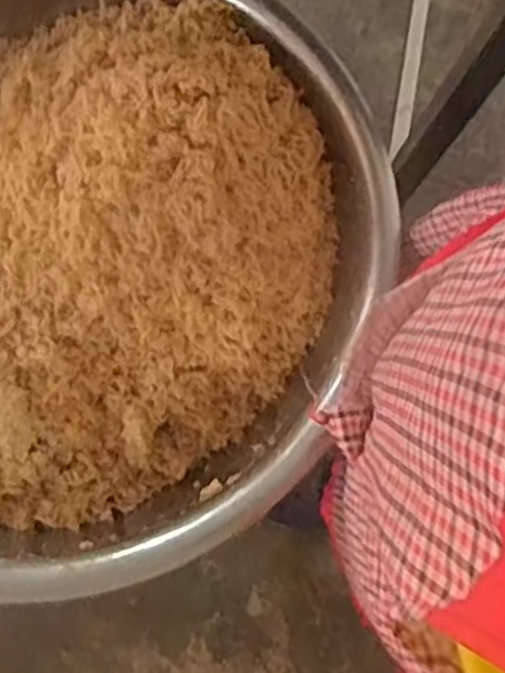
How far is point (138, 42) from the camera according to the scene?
64.1cm

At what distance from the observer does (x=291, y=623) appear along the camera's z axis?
120.3 cm

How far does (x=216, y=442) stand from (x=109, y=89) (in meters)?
0.343

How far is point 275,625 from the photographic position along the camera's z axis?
1.196 m

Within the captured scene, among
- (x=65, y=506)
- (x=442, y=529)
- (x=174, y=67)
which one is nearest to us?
(x=442, y=529)

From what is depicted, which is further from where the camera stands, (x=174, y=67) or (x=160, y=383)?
(x=160, y=383)

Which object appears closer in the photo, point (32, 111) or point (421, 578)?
point (421, 578)

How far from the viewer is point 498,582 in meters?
0.269

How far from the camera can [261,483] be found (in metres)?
0.603

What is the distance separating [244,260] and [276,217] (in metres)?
0.048

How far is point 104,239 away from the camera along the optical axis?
623 millimetres

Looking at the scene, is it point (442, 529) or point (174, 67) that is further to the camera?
point (174, 67)

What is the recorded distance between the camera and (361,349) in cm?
55.4

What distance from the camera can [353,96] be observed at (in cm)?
68.9

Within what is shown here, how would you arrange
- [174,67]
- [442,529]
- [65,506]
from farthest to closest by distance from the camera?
[65,506] → [174,67] → [442,529]

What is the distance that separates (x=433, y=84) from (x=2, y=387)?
3.477ft

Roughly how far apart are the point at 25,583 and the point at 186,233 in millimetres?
298

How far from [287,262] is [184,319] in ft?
0.350

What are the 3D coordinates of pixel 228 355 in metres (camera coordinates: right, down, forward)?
(-0.025, 0.015, 0.689)

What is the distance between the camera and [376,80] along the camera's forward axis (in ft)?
4.398

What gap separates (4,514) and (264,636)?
63.2cm

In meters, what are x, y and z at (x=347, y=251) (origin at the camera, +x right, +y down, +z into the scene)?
(0.086, -0.083, 0.717)

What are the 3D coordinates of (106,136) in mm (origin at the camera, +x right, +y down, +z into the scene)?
(-119, -163, 590)
